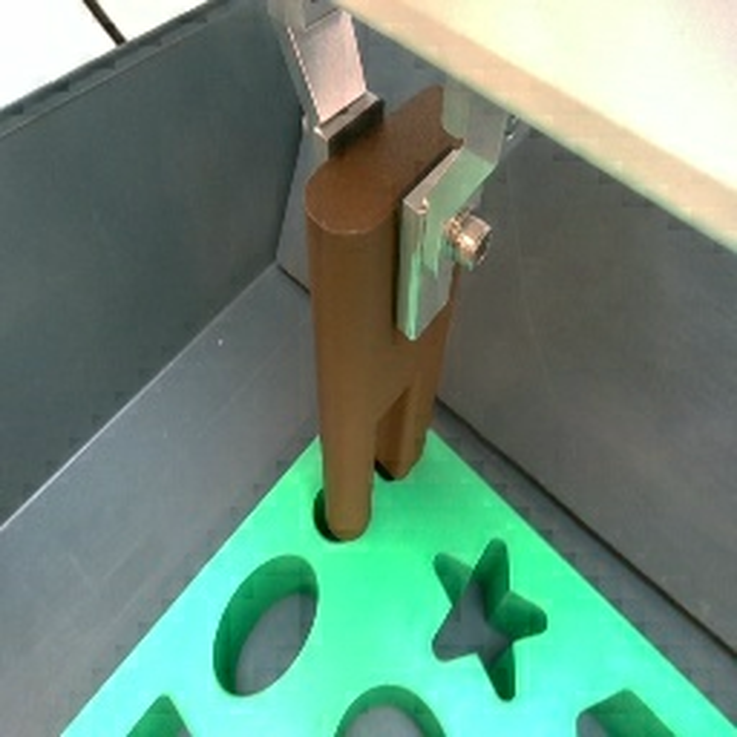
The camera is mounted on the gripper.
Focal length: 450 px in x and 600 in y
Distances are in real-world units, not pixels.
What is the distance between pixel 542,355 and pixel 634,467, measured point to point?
About 2.8 in
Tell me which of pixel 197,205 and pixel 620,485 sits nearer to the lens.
Pixel 620,485
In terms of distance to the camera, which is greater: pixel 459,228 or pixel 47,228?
Pixel 47,228
